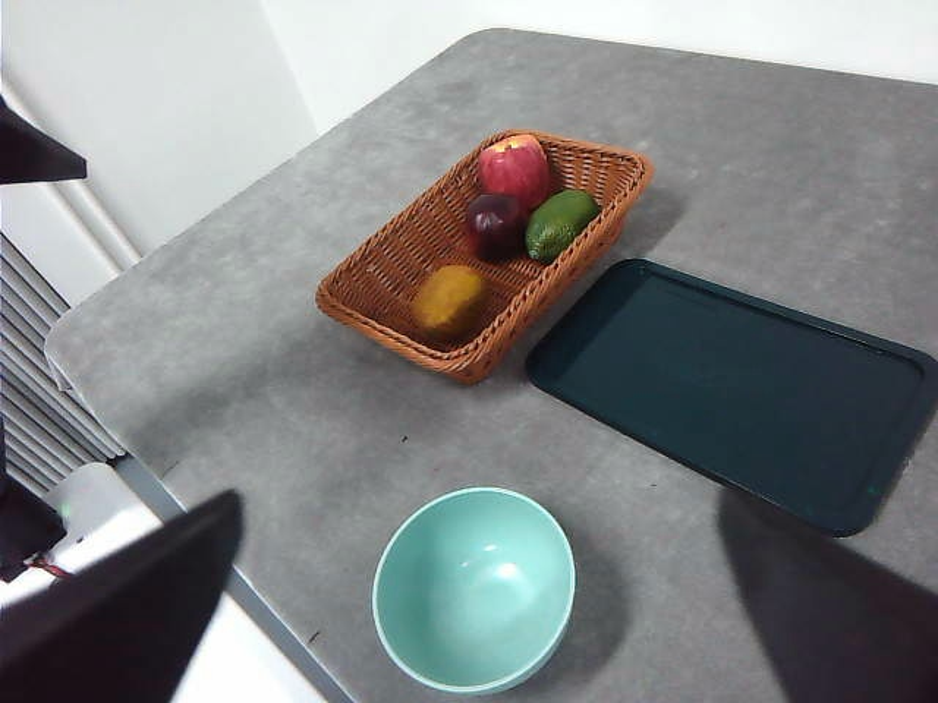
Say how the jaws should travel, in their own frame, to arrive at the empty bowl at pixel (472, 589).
6 mm to the left, 224 mm down, 235 mm forward
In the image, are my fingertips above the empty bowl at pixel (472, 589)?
yes
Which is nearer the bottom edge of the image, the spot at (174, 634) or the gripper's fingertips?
the spot at (174, 634)
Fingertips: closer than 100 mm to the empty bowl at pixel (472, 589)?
no
